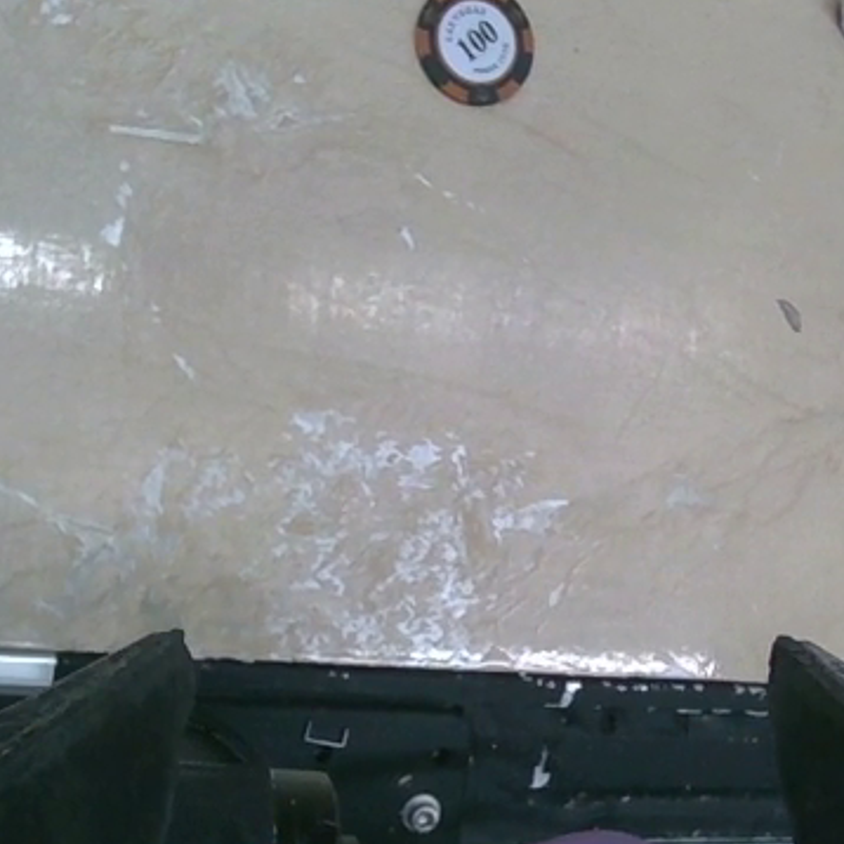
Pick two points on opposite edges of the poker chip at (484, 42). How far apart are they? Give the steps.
Real span: about 4.0 cm
Endpoints: (416, 42), (533, 42)
Apparent span = 533 - 416 = 117 px
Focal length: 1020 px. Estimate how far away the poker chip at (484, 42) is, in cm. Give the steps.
Depth = focal length * real span / apparent span = 1020 * 4.0 / 117 = 34.9 cm
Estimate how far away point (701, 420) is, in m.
0.373
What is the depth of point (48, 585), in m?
0.307
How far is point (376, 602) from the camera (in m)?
0.340
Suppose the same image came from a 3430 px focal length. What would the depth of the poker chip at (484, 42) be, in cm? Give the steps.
Depth = focal length * real span / apparent span = 3430 * 4.0 / 117 = 117.3 cm
